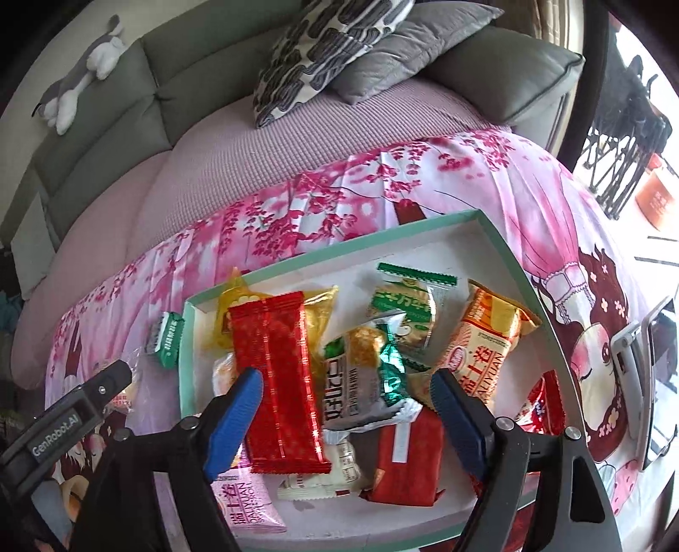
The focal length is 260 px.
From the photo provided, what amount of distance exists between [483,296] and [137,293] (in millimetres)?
410

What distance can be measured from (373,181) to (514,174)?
182mm

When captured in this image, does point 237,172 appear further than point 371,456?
Yes

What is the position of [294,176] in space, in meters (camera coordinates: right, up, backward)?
(-0.068, 0.167, -0.324)

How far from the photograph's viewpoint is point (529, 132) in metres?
0.345

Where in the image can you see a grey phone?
(654,374)

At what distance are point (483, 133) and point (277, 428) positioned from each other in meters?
0.443

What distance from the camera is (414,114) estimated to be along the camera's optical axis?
33.6 centimetres

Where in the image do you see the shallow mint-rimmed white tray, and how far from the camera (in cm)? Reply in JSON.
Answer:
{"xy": [429, 242], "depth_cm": 22.3}

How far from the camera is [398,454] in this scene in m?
0.137

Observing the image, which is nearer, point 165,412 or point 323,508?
point 323,508

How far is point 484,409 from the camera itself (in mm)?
76

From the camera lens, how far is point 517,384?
0.520ft

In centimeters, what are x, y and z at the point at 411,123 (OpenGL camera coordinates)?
(10.3, 27.4, -33.0)

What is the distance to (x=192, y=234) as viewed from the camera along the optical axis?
31.4 cm

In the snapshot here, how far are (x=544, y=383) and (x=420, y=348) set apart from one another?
0.291 feet

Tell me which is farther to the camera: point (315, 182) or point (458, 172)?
point (315, 182)

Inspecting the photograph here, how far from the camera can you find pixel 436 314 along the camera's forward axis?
0.615 ft

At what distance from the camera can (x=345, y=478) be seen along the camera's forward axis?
14.3 cm
